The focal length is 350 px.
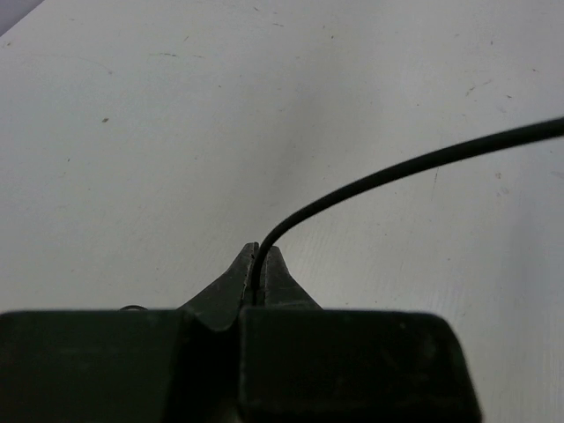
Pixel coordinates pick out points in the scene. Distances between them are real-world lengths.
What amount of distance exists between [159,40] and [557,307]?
0.471 m

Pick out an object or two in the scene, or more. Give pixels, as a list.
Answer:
- thin black cord [397, 172]

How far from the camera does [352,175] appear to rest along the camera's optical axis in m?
0.305

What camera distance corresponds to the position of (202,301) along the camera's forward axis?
86 mm

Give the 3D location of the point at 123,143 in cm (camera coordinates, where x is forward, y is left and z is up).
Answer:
(33.9, 14.9, 7.1)

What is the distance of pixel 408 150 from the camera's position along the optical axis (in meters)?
0.315

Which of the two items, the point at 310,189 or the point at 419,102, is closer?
the point at 310,189

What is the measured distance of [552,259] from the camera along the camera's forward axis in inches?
10.17

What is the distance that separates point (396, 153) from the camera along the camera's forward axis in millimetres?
313

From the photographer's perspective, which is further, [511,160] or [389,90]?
[389,90]

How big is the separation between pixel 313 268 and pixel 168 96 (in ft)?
0.794

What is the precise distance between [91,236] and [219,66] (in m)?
0.228

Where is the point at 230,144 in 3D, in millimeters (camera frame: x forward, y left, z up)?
(330, 43, 67)

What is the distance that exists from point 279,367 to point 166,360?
1.3 centimetres

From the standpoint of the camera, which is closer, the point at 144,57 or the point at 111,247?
the point at 111,247

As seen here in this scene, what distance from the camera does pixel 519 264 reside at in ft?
0.846

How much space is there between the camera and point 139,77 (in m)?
0.385

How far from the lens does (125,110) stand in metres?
0.361
